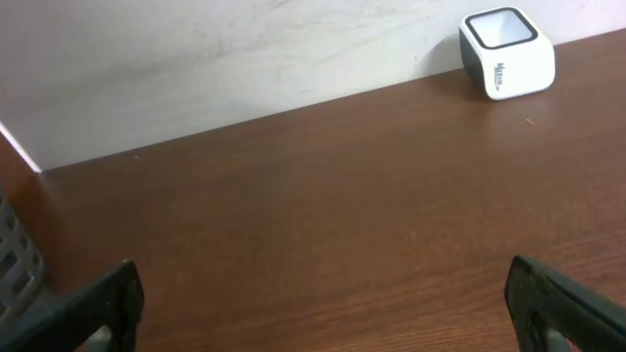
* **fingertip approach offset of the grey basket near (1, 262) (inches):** 6
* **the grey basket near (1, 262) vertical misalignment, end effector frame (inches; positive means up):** -6
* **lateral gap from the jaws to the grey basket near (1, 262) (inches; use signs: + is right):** -11
